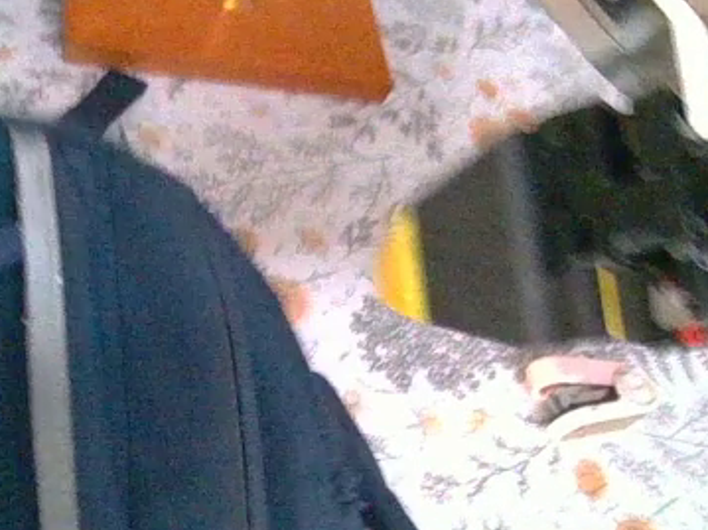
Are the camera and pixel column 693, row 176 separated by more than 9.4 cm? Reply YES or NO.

YES.

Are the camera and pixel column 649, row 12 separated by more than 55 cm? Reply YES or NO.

NO.

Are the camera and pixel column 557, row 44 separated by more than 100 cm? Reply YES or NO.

NO.

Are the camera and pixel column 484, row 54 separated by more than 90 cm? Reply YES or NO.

NO.

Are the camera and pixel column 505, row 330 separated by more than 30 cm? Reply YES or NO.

NO.

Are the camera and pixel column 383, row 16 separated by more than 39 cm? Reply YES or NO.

YES.

